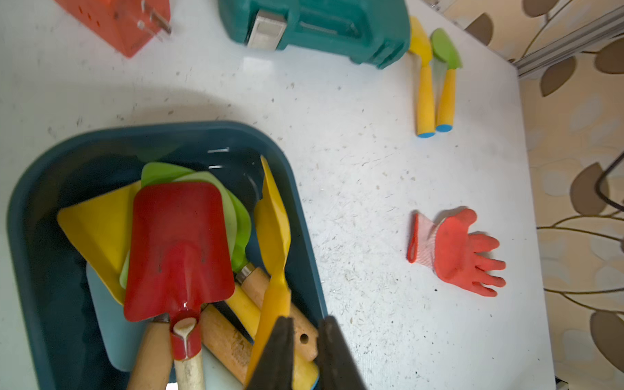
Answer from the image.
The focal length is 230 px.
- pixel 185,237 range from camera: 0.16 m.
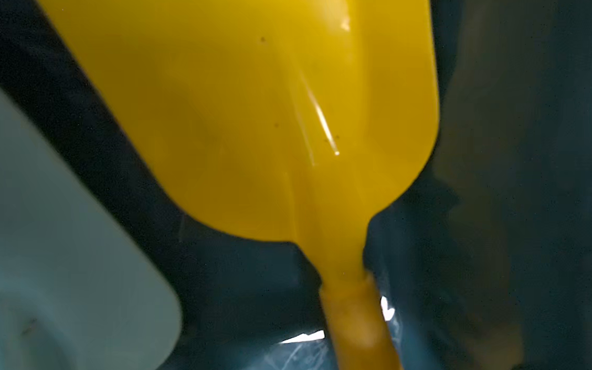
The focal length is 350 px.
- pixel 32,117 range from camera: 0.09 m.
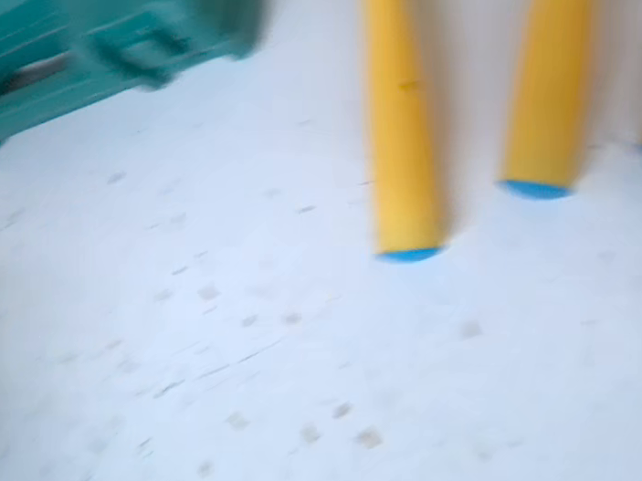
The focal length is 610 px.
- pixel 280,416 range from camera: 0.26 m.
